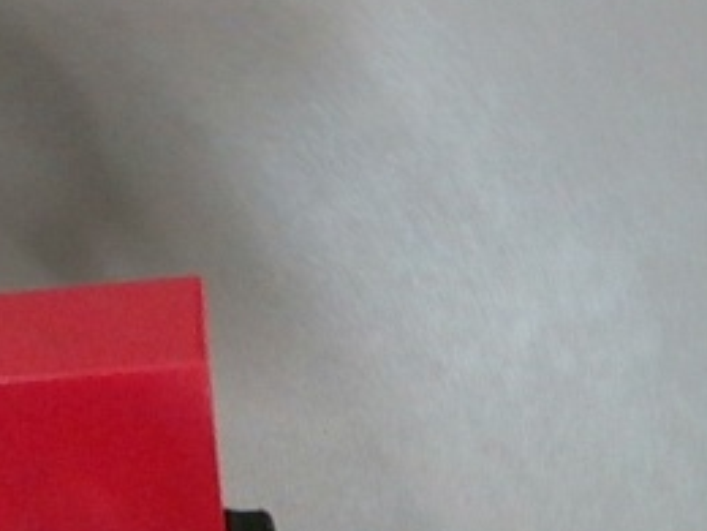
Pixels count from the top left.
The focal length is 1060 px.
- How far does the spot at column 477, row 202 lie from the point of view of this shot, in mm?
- Approximately 239 mm.
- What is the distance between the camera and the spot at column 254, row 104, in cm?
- Its depth is about 23.0 cm.
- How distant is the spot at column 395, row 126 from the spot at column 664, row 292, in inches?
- Estimated: 2.8 in.
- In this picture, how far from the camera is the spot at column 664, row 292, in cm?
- I'd say 24.8 cm.
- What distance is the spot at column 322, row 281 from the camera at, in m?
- 0.239 m from the camera.
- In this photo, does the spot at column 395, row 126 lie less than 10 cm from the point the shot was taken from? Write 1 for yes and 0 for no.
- 0
